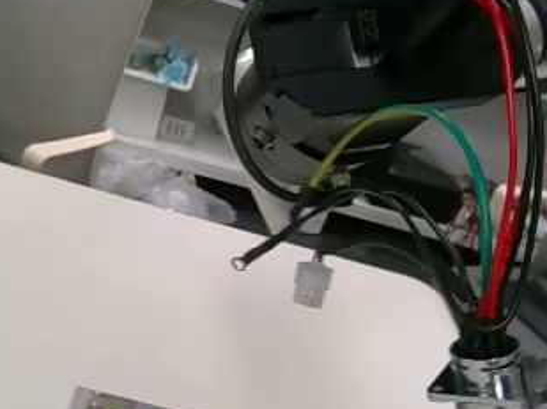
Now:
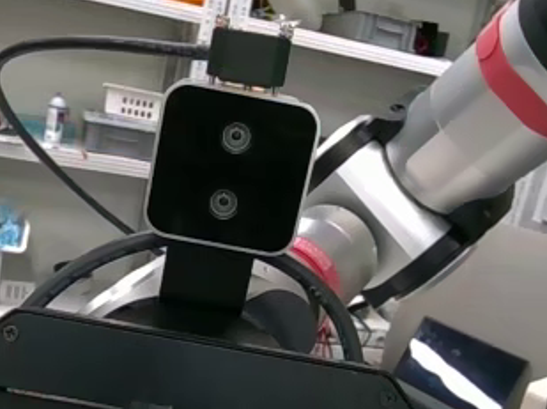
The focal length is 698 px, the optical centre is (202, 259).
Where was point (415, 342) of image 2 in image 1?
out of view
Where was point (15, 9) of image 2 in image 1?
out of view
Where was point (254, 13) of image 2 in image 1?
out of view
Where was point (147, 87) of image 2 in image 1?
out of view
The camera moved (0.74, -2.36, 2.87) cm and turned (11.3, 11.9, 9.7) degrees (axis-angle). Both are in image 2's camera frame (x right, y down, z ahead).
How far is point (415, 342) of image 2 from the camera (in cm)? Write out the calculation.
Match in image 1: out of view, so can't triangulate
Depth ≈ 194.3 cm
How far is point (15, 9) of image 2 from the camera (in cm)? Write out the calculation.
Match in image 1: out of view, so can't triangulate
Depth ≈ 277.2 cm
